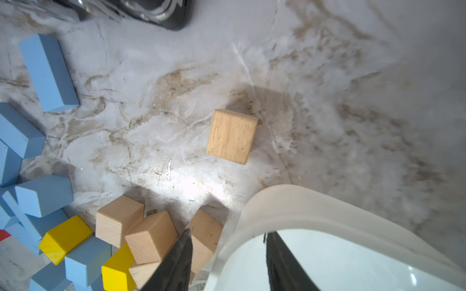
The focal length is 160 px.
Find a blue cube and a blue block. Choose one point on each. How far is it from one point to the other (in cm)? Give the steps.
Blue cube: pixel (44, 194), depth ≈ 17.0 cm
Blue block: pixel (41, 52), depth ≈ 14.7 cm
Difference in the image plane ≈ 12.9 cm
Depth difference = 17.0 − 14.7 = 2.3 cm
Total distance = √(difference in the image plane² + depth difference²) = √(12.9² + 2.3²) = 13.1 cm
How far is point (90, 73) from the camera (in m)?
0.158
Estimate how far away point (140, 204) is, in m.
0.173
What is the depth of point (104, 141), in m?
0.170
